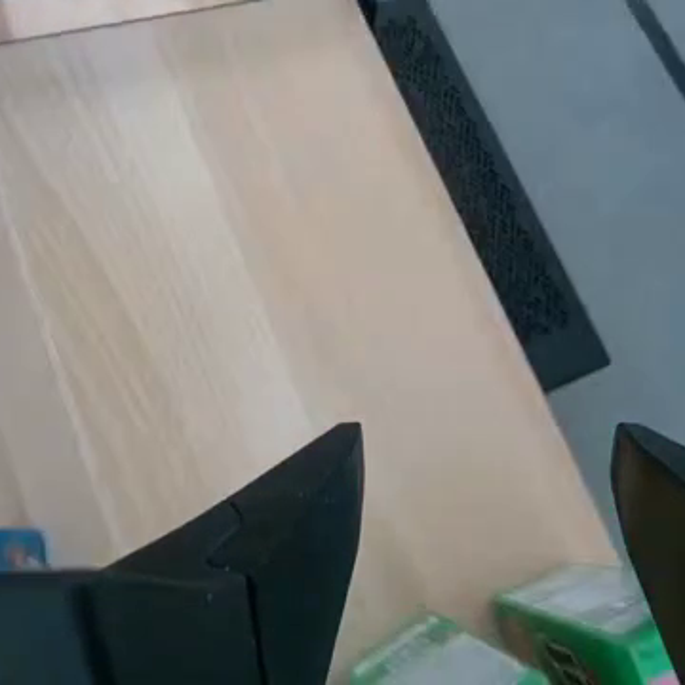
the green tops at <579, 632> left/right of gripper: Right
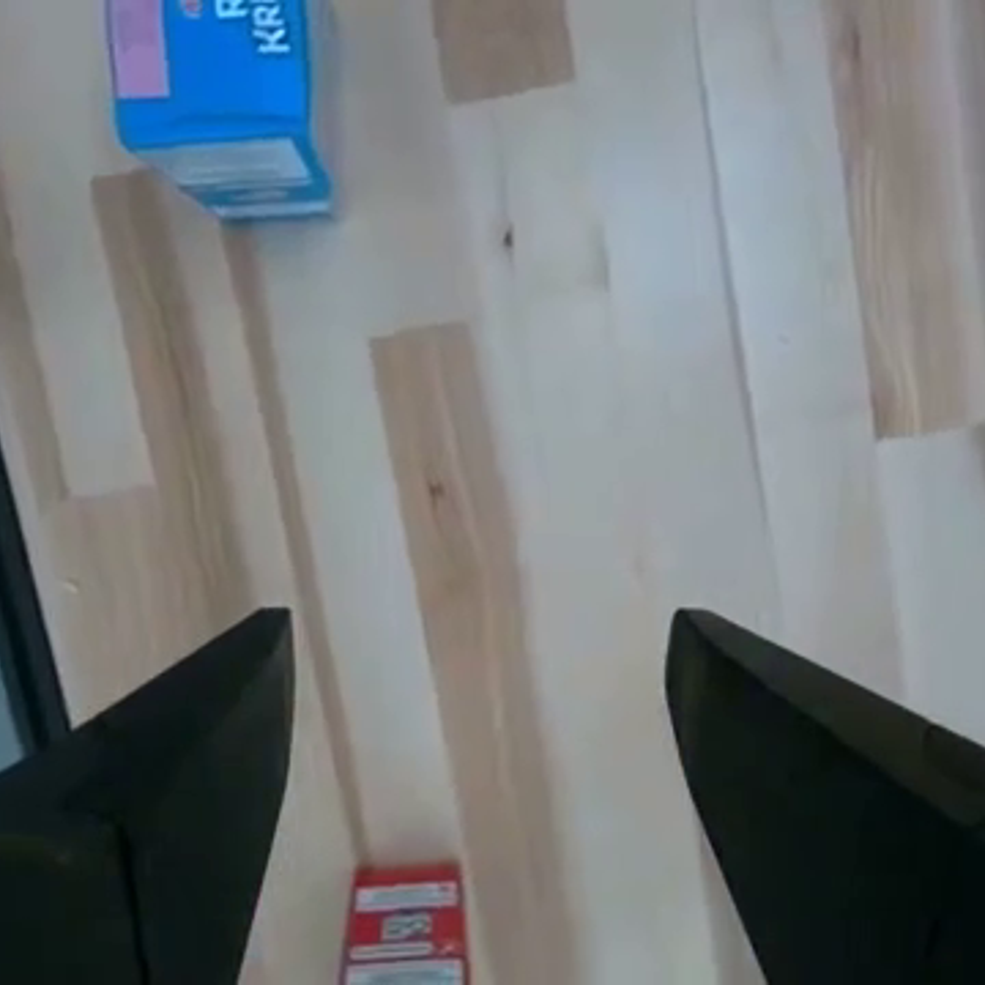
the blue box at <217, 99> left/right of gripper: Left
